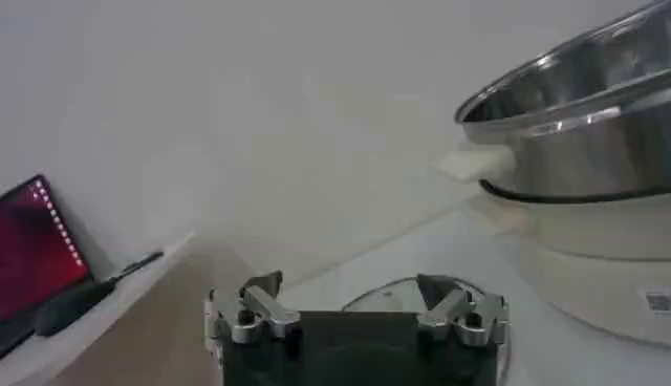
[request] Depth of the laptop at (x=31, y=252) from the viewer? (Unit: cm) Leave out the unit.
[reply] 71.9
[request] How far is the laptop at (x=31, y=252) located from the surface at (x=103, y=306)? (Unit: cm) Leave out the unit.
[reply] 38.6
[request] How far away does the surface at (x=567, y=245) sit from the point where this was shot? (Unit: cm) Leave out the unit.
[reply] 28.5
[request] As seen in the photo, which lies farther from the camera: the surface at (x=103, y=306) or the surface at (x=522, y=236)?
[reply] surface at (x=103, y=306)
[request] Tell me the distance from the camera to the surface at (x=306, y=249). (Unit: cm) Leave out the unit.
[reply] 73.0
